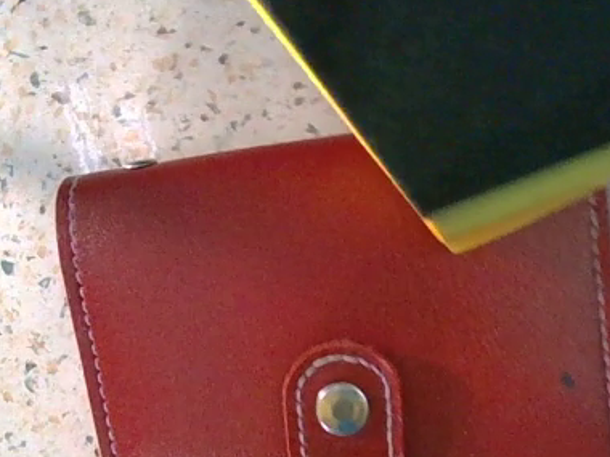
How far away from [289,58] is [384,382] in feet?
0.24

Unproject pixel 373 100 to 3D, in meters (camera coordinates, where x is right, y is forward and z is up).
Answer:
(0.007, 0.060, 0.012)

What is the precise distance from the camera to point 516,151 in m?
0.07

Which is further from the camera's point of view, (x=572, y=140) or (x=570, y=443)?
(x=570, y=443)

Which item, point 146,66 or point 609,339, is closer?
point 609,339

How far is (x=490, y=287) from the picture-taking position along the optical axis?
0.369ft

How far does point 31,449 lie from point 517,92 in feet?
0.45

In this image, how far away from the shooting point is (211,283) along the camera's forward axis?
0.404 ft

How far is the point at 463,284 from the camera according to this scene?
11.3cm

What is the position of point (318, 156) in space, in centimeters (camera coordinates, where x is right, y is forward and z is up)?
(0.3, 12.0, 1.3)

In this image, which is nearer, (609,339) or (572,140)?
(572,140)

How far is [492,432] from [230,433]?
1.98 inches

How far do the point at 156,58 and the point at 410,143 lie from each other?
9.9 cm

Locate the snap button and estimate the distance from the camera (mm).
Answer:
(341,409), 111 mm

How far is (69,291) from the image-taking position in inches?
5.06

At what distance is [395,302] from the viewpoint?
116 mm

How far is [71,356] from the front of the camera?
148 mm

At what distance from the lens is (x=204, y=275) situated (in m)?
0.12
